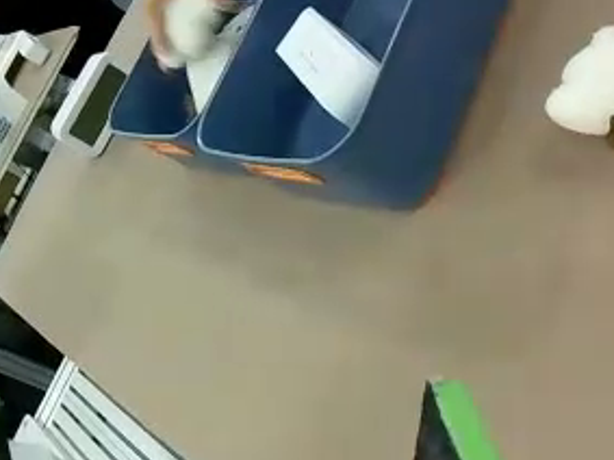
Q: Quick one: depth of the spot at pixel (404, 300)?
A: 53.8 centimetres
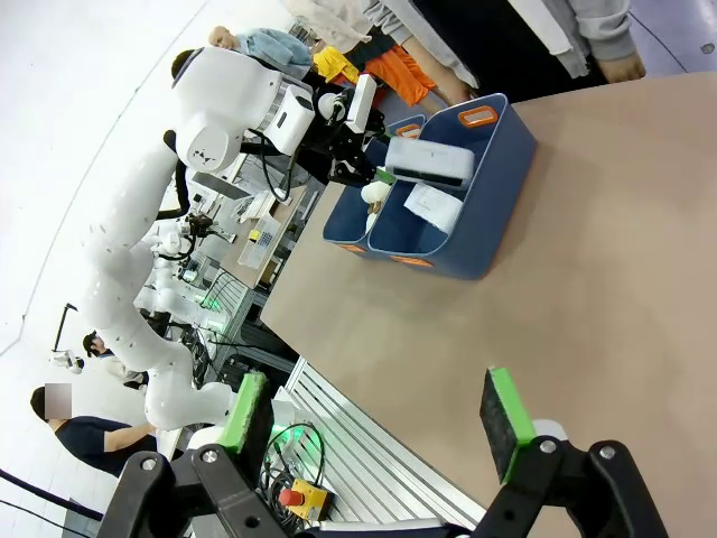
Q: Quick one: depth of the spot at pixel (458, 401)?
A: 48.1 centimetres
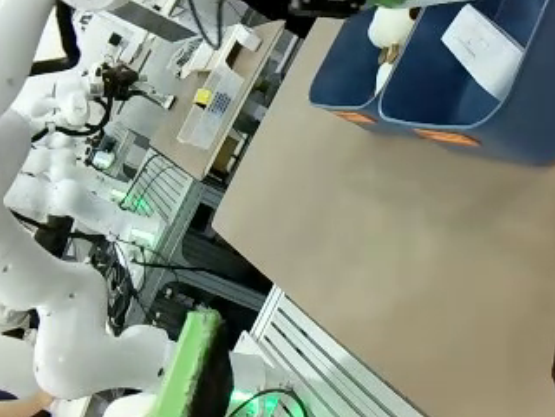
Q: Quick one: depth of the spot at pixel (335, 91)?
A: 83.4 centimetres
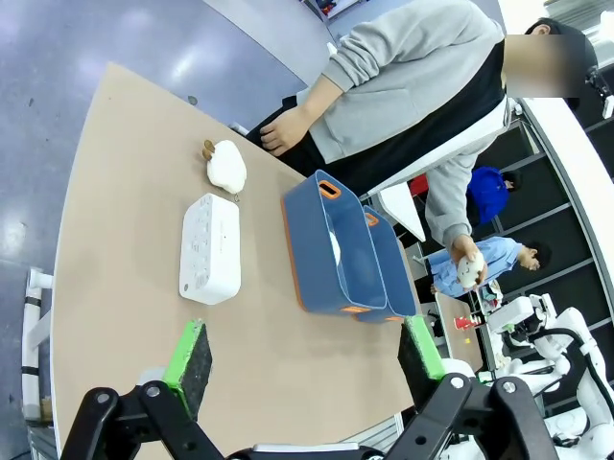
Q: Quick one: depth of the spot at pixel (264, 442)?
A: 41.8 centimetres
